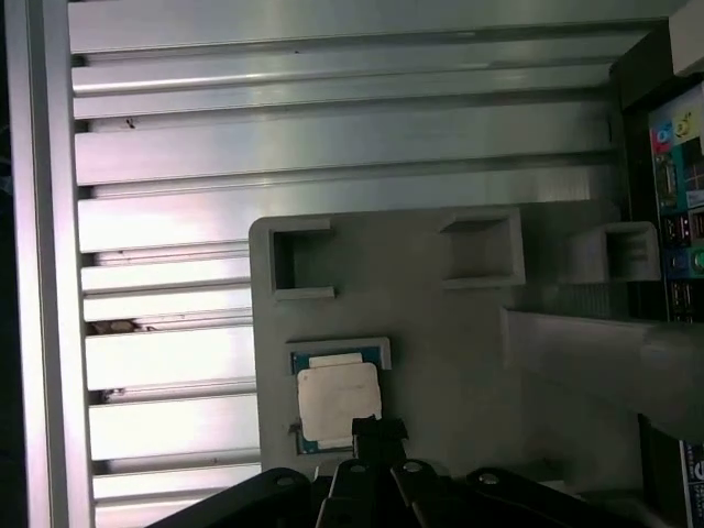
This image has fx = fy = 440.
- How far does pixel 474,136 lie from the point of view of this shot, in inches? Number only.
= 10.2
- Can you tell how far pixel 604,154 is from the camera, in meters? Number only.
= 0.262
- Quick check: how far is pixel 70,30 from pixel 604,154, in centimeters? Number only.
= 33.0
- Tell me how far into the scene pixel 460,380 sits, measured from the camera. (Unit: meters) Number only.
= 0.248
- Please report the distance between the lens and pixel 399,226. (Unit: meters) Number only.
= 0.250
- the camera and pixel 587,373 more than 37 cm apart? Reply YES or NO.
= NO
